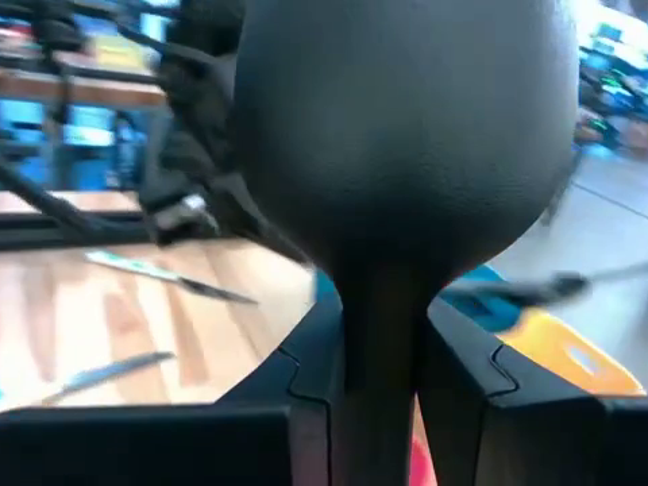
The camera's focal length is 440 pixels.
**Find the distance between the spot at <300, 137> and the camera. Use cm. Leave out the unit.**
8.0

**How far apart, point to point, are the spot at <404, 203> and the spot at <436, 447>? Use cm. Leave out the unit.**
4.7

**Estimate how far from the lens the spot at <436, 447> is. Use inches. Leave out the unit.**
3.3

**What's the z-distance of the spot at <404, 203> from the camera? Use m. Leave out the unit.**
0.080

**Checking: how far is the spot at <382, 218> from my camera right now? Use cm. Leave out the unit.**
8.1

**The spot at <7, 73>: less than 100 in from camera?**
yes

